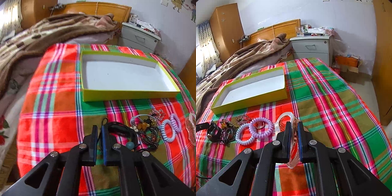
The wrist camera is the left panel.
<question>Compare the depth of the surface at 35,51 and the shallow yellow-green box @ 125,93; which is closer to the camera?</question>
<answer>The shallow yellow-green box @ 125,93</answer>
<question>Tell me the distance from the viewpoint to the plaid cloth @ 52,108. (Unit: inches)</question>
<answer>Approximately 6.1 inches</answer>
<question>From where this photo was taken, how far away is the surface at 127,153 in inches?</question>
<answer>Approximately 2.4 inches</answer>
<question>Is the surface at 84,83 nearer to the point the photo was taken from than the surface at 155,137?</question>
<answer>No</answer>
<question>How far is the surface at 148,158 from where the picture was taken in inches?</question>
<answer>Approximately 2.1 inches</answer>
